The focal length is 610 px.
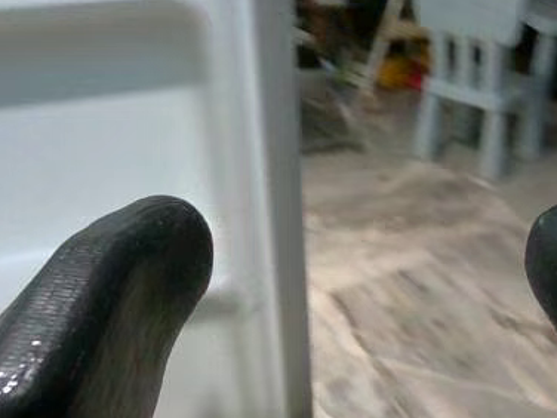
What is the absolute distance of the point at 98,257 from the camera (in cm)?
7.5

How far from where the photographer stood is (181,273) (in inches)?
3.72

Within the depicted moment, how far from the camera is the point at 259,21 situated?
358mm

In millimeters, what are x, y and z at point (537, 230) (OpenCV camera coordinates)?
(44, 4, 100)

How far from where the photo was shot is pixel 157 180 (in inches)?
15.09

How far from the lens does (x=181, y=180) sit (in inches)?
15.29

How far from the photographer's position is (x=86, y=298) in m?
0.07

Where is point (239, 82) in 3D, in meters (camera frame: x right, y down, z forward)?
(-0.024, -0.078, 0.371)

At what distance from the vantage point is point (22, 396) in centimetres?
6.0

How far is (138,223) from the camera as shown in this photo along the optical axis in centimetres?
8.4

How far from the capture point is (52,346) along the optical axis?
0.206 ft

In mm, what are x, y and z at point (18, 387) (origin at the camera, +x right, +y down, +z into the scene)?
(-25, 17, 60)
